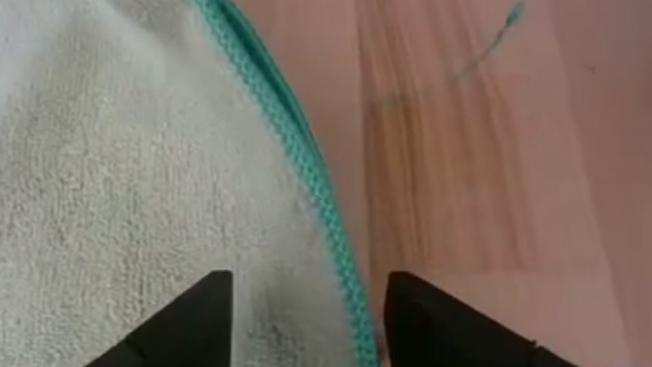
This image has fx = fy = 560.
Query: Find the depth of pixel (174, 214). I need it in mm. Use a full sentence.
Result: From where the picture was taken, pixel (174, 214) is about 140 mm away.
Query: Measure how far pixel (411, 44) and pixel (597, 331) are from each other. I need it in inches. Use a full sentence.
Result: Measured point to point, pixel (411, 44) and pixel (597, 331) are 3.2 in apart.
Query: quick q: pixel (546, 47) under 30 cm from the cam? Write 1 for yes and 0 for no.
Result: 1
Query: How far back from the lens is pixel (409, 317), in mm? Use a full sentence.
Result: The camera is separated from pixel (409, 317) by 92 mm.
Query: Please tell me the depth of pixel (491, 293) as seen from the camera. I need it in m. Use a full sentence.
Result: The camera sees pixel (491, 293) at a depth of 0.122 m.
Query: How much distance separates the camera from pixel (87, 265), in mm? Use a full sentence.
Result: Measured from the camera, pixel (87, 265) is 142 mm away.
